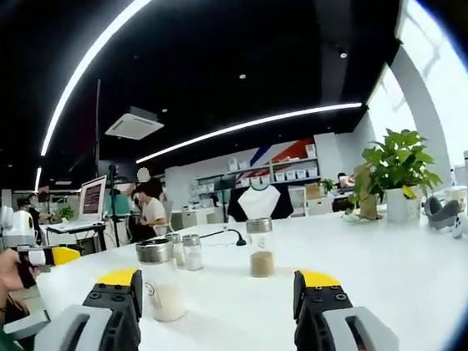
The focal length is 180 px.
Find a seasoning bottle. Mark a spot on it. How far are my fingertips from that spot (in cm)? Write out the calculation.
Where the fingertips would meet: pixel (232, 264), depth ≈ 12.8 cm
Seasoning bottle: pixel (257, 228), depth ≈ 33.2 cm
Forward = object depth - fingertip depth = 33.2 - 12.8 = 20.4 cm
Right of the fingertips ≈ 6.6 cm
Down from the fingertips ≈ 1.4 cm
Distance = √(forward² + right² + down²) = √(20.4² + 6.6² + 1.4²) = 21.5 cm
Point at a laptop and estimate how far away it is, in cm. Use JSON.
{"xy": [92, 190], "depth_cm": 82.6}
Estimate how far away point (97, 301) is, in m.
0.054
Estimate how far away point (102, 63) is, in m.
1.371
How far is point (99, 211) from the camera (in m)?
0.745
